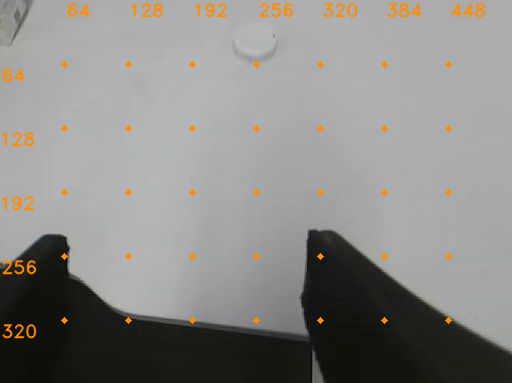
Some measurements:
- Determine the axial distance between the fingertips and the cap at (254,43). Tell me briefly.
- The cap at (254,43) is 349 mm ahead.
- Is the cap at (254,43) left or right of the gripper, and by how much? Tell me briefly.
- Roughly 67 mm right for the cap at (254,43).
